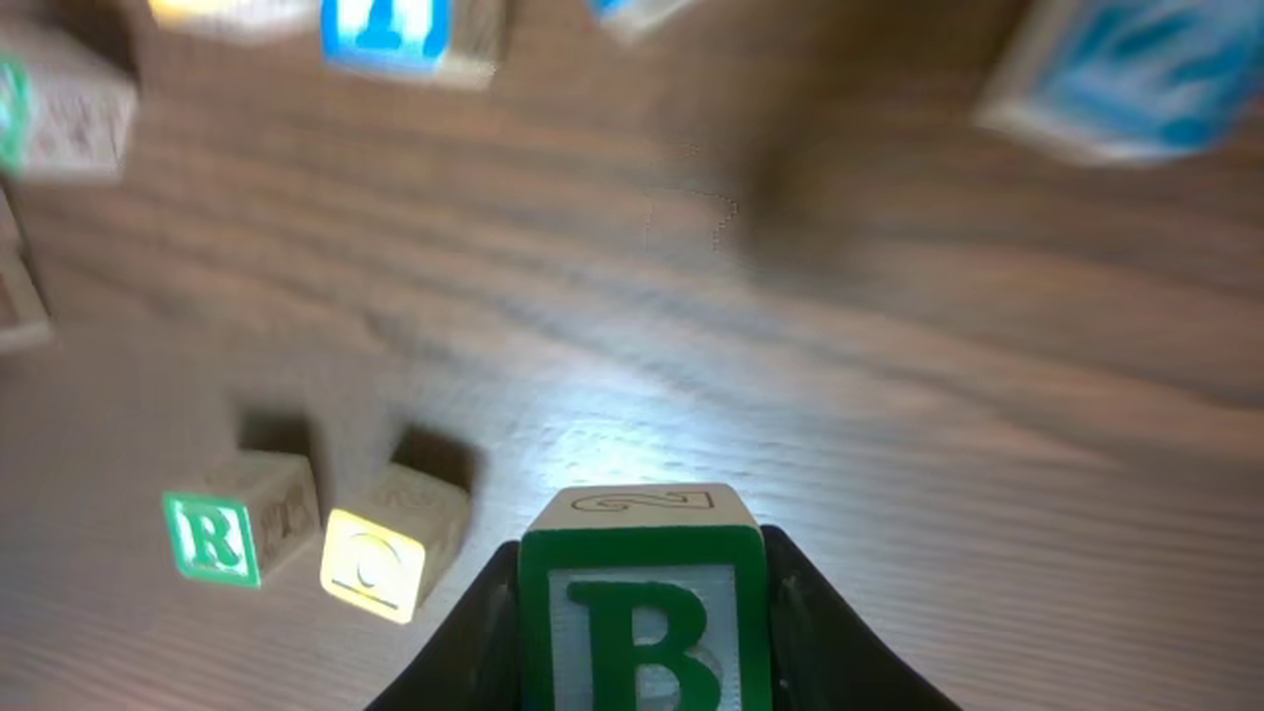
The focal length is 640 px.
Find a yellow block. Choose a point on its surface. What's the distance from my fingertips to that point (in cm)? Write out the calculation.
Where the fingertips would meet: pixel (624, 587), depth ≈ 9.5 cm
Yellow block: pixel (376, 559), depth ≈ 18.3 cm
Ahead = object depth - fingertip depth = 18.3 - 9.5 = 8.8 cm
Right of the fingertips ≈ -7.1 cm
Down from the fingertips ≈ 2.5 cm
Distance = √(ahead² + right² + down²) = √(8.8² + (-7.1)² + 2.5²) = 11.6 cm
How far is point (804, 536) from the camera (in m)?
0.187
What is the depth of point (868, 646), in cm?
6.1
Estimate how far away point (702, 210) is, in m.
0.167
